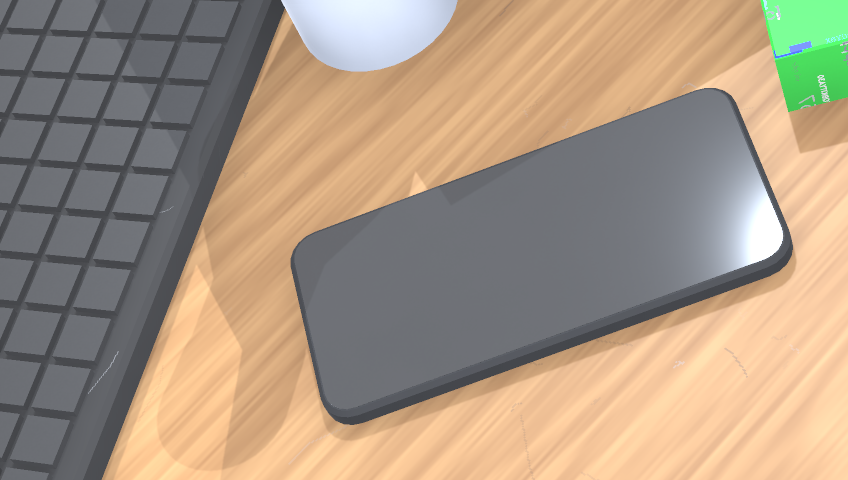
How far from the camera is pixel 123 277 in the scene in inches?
27.83

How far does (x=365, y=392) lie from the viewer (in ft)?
2.178

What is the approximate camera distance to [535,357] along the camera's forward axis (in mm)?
658

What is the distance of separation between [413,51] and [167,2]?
0.096 metres

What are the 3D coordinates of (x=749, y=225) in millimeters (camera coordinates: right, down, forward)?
(100, -4, 656)

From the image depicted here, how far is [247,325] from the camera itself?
0.702 m

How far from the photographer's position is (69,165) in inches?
29.37

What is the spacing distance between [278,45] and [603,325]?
0.185m

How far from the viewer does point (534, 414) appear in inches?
25.63

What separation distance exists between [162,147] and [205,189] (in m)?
0.021

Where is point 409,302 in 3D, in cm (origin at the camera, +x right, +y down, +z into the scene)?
(-0.5, 2.0, 67.8)

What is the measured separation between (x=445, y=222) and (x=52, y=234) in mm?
140

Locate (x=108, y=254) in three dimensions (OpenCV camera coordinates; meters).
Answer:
(-0.106, 0.005, 0.715)

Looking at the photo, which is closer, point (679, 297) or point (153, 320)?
point (679, 297)

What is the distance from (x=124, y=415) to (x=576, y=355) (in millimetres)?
150

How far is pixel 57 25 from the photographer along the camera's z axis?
0.783m

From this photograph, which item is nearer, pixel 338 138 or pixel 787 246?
pixel 787 246

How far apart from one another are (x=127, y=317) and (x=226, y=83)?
0.316 ft

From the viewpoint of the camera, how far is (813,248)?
0.655m

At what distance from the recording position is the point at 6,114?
0.767m
